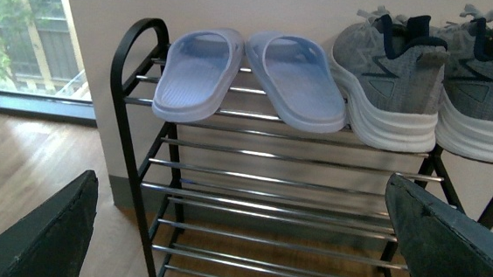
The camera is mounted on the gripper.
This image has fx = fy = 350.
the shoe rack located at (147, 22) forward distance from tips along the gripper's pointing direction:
38 cm.
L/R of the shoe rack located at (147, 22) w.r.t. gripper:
Left.
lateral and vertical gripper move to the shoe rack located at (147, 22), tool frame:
Left 10 cm, then down 7 cm.
